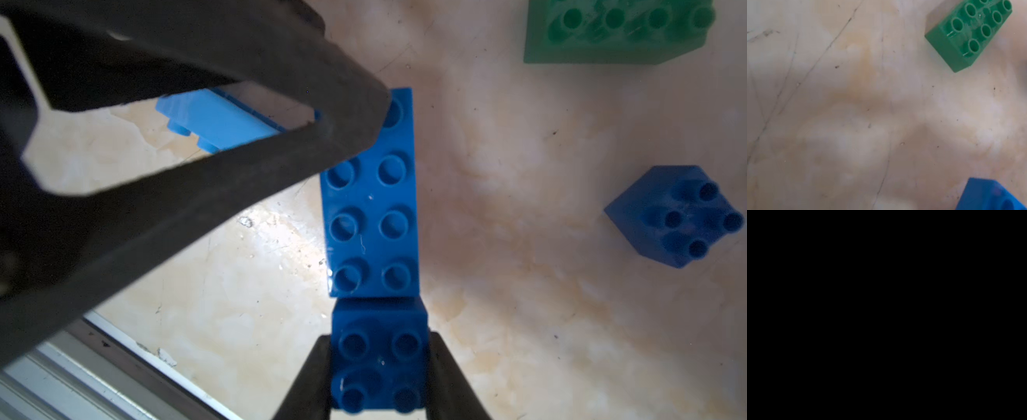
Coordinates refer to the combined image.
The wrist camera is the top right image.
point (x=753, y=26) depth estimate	0.14 m
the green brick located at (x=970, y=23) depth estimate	0.16 m
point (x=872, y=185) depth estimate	0.15 m
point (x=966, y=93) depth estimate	0.17 m
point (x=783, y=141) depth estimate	0.14 m
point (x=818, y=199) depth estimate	0.14 m
